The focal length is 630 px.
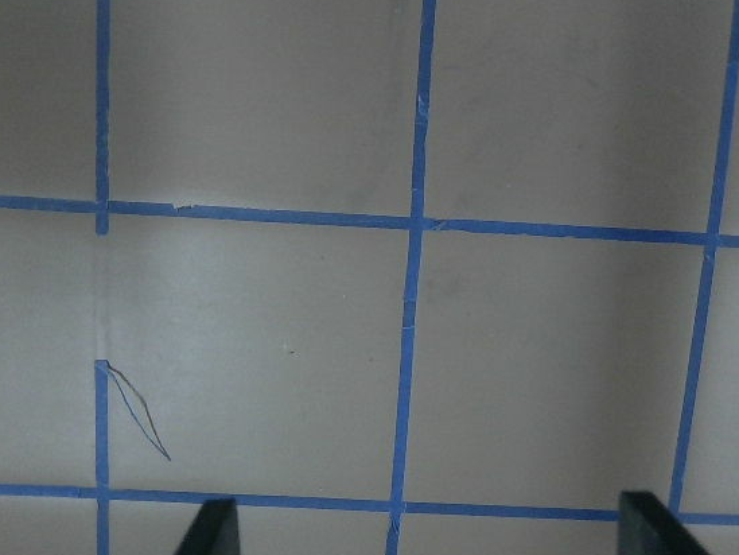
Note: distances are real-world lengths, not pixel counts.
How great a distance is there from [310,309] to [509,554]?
27.3cm

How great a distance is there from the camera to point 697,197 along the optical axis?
19.43 inches

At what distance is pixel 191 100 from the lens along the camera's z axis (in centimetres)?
48.0

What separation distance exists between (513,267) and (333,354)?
6.36 inches

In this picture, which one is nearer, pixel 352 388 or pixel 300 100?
pixel 300 100

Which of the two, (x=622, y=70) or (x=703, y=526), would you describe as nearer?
(x=622, y=70)

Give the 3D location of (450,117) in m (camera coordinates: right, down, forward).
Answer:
(0.062, -0.123, 0.483)

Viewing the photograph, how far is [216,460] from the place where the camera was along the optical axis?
20.47 inches

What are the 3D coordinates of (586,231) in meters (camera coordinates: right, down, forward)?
(0.172, -0.037, 0.496)

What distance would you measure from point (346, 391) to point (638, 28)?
362 millimetres

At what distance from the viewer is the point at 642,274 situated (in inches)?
19.75

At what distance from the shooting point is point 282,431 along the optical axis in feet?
1.70

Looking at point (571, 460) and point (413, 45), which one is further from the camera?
point (571, 460)

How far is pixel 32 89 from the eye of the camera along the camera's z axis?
47.8cm

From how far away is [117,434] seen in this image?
0.52 metres

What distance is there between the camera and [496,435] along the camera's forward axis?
519 millimetres

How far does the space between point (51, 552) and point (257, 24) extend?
465 mm

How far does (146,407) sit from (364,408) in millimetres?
178

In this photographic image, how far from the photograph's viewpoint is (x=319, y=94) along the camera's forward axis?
0.48 metres

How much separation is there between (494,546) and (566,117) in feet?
1.18

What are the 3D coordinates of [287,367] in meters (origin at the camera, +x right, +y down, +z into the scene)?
(-0.067, 0.073, 0.510)
